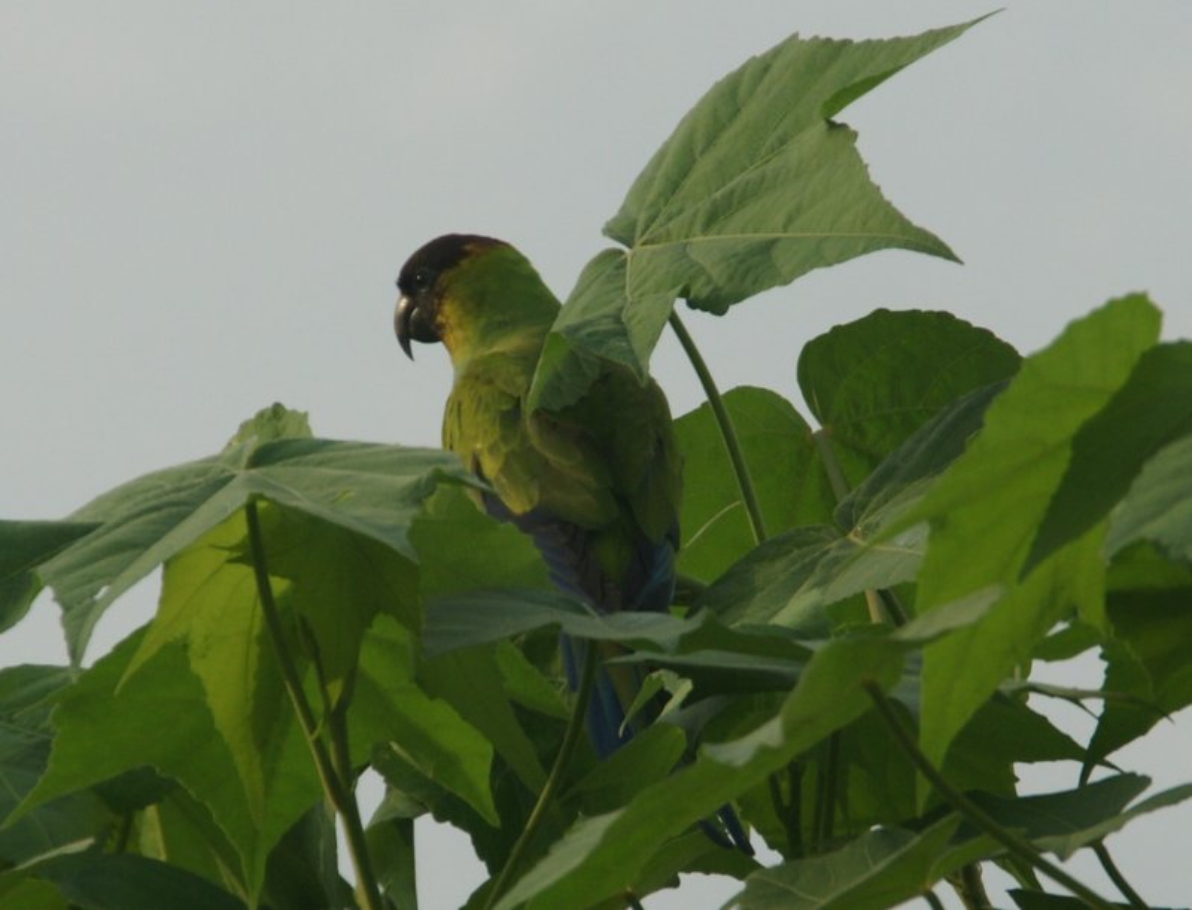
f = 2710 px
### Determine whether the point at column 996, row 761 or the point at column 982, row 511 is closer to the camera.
The point at column 982, row 511.

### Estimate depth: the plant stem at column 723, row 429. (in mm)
About 1068 millimetres.

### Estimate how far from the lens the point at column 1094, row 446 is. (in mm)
About 769 millimetres.

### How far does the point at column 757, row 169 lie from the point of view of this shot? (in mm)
About 1049 millimetres.

